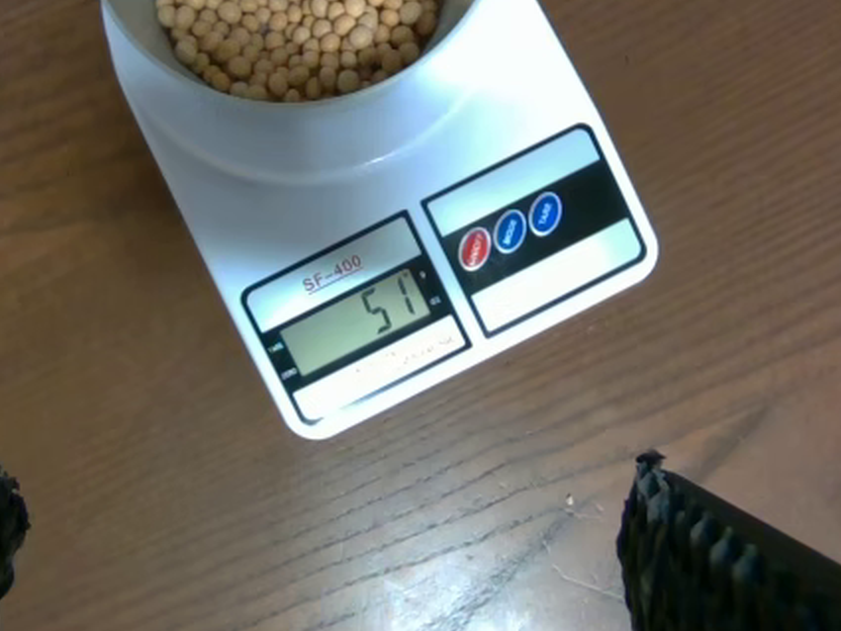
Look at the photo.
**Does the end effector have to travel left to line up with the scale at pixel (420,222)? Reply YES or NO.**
NO

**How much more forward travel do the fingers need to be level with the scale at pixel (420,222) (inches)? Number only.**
6

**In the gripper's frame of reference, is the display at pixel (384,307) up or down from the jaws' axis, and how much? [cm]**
down 4

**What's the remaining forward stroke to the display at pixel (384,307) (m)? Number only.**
0.13

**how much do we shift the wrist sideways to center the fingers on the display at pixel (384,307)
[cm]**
right 2

